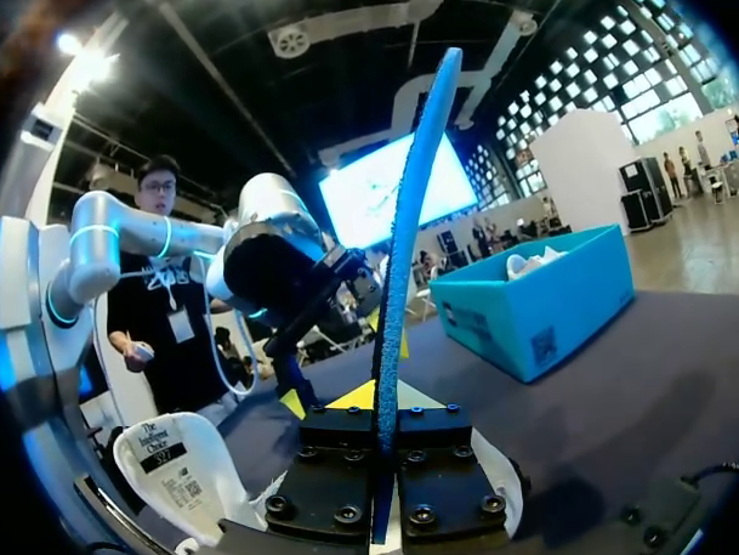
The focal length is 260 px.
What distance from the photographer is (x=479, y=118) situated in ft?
18.919

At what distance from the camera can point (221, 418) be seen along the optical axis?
63.9 cm

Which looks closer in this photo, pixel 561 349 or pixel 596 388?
pixel 596 388

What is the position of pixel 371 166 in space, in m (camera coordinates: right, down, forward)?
(0.009, -0.797, 1.725)

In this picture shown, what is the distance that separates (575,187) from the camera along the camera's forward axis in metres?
3.877

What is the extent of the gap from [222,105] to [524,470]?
5275 millimetres

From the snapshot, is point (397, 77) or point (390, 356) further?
point (397, 77)

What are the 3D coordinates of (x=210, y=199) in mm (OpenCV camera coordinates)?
(-3973, -1950, 5269)

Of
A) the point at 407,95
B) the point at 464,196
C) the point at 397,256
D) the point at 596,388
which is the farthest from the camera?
the point at 407,95

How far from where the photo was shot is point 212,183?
5.003 m

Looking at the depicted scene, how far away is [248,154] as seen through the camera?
4.769 meters

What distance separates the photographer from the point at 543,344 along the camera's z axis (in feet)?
0.865

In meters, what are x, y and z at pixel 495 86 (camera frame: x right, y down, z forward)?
(3.167, -5.075, 4.702)

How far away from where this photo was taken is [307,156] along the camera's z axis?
5.592 metres

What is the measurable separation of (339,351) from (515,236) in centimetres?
522.0

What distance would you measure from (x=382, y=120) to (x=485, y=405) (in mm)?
6291

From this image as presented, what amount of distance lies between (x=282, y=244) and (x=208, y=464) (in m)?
0.172

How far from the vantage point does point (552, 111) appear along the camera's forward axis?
3.826 m

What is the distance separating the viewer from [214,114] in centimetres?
330.8

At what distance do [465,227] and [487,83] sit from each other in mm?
3851

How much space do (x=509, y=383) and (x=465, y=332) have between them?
0.172 meters

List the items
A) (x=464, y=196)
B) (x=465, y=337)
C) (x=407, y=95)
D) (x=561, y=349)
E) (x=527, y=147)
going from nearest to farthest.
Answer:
1. (x=561, y=349)
2. (x=465, y=337)
3. (x=464, y=196)
4. (x=407, y=95)
5. (x=527, y=147)

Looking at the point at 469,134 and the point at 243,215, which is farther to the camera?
the point at 469,134
